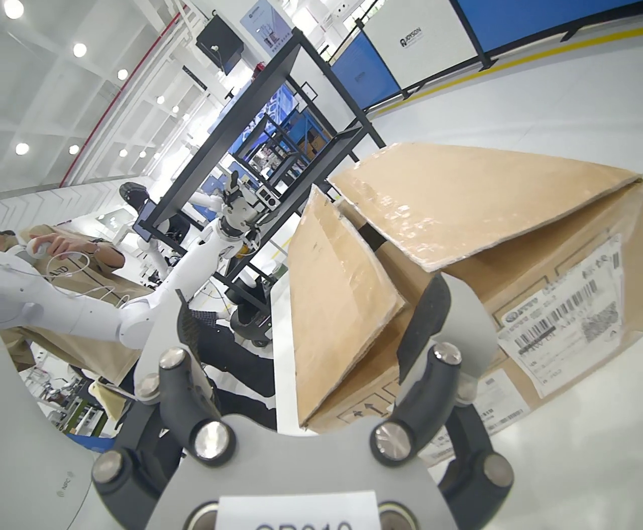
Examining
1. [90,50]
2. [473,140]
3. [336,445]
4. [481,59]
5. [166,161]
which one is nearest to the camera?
[336,445]

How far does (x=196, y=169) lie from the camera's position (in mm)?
788

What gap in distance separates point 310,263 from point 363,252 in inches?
3.93

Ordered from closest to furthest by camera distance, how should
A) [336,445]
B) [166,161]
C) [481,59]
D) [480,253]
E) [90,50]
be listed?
1. [336,445]
2. [480,253]
3. [481,59]
4. [90,50]
5. [166,161]

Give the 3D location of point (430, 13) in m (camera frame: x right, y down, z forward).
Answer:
(1.138, -2.425, 2.076)

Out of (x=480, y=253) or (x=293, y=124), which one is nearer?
(x=480, y=253)

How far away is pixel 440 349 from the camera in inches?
2.86

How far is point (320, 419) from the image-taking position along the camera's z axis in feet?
0.522

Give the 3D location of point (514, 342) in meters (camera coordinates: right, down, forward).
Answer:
(0.121, 0.045, 0.140)

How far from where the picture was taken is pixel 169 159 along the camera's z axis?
16.320ft

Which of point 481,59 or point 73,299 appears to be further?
point 481,59

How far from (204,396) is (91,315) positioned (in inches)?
25.31

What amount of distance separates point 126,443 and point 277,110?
12.109 ft

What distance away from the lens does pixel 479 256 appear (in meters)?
0.145

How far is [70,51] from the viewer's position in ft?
9.624

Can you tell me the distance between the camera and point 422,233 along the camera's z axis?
0.486 feet

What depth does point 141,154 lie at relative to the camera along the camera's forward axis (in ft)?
15.906

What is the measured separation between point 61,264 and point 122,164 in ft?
17.792

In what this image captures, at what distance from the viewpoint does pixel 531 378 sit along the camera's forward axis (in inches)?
6.45

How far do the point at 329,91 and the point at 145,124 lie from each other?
12.457 ft

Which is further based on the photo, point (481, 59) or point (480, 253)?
point (481, 59)

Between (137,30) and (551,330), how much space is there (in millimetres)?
5974

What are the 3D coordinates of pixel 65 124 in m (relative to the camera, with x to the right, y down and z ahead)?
(-4.016, -2.335, 3.638)
